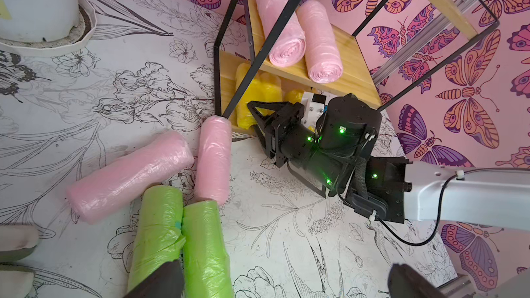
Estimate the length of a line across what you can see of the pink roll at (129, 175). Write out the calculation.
Real span ~ 5.2 cm
Endpoints: (119, 158), (140, 194)
Apparent span = sqrt((140 - 119)**2 + (194 - 158)**2) = 42 px
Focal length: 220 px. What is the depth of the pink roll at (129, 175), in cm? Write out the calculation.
Depth = focal length * real span / apparent span = 220 * 5.2 / 42 = 27.2 cm
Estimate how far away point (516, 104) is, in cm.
61.4
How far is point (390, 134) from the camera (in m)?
0.81
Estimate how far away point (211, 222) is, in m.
0.30
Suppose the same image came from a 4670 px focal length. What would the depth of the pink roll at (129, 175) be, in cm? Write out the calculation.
Depth = focal length * real span / apparent span = 4670 * 5.2 / 42 = 578.2 cm
